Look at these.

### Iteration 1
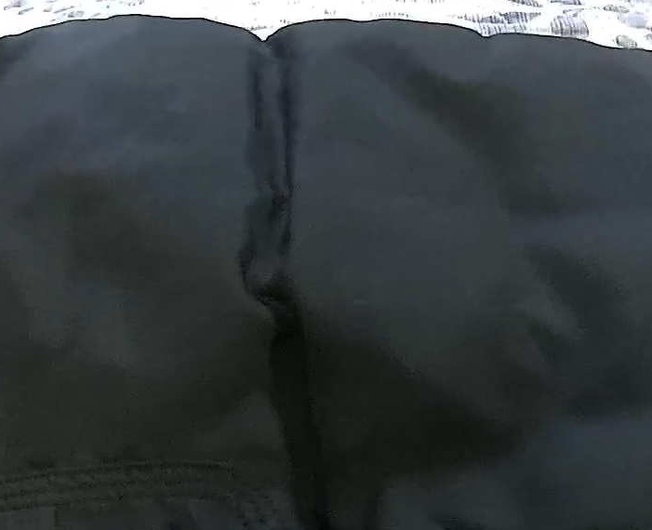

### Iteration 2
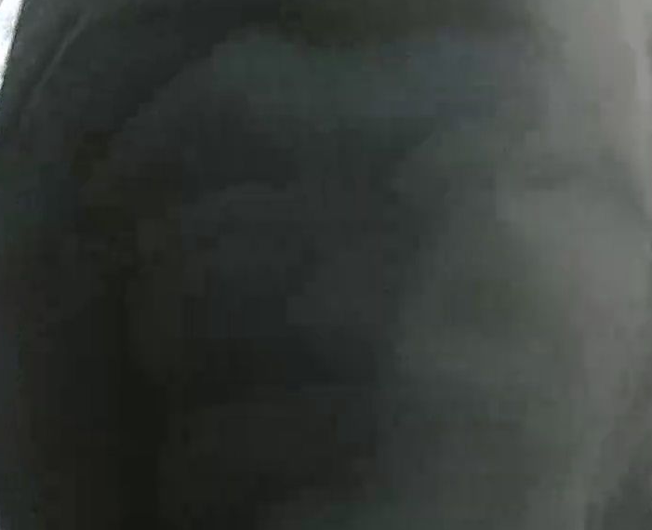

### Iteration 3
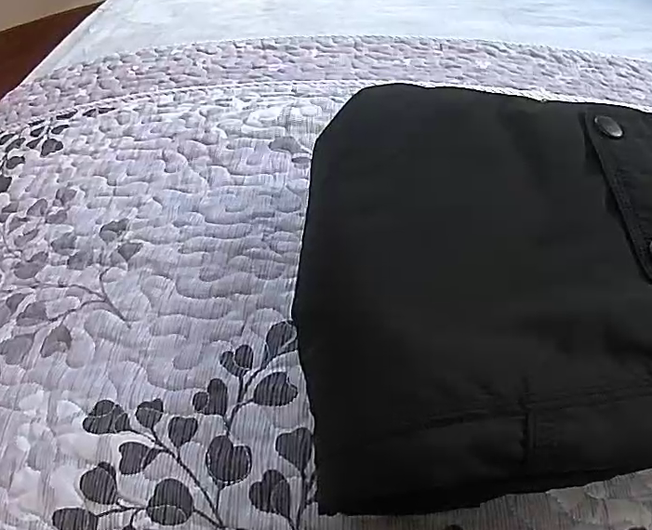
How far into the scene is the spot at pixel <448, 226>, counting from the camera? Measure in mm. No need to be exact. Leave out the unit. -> 241
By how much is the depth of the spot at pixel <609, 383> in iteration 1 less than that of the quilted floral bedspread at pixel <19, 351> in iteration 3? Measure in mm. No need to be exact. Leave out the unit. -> 187
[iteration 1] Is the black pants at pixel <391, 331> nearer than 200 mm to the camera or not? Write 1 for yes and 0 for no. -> 1
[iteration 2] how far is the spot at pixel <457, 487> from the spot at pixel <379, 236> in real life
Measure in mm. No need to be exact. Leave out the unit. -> 34
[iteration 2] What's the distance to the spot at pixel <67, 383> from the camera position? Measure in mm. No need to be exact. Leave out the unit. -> 67
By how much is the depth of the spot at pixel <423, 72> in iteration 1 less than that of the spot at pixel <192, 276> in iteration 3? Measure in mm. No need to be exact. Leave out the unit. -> 180
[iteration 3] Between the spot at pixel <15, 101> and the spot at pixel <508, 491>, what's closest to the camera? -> spot at pixel <508, 491>
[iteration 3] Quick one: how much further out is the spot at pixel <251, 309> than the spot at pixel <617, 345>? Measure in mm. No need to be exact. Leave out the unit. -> 117
